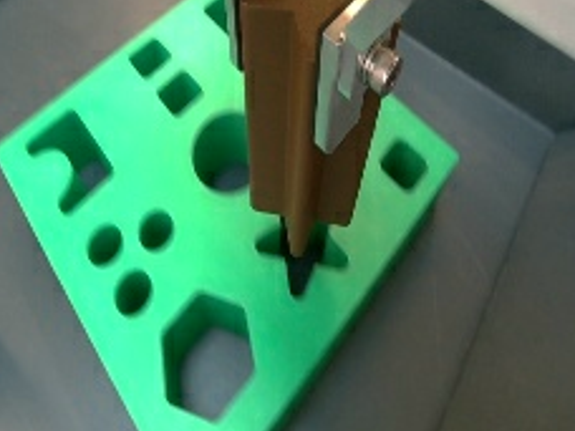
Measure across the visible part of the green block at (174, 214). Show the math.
True size ~ 24.1 cm
Edges: (37, 116), (339, 334)
Size in pixels = sqrt((339 - 37)**2 + (334 - 116)**2) = 372 px
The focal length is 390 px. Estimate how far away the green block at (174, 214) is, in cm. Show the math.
Distance from the camera = focal length * true size / size in pixels = 390 * 24.1 / 372 = 25.3 cm
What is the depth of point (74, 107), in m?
0.292
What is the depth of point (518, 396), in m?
0.219
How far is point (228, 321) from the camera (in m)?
0.254
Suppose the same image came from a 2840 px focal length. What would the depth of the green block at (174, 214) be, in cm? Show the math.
Distance from the camera = focal length * true size / size in pixels = 2840 * 24.1 / 372 = 184.0 cm
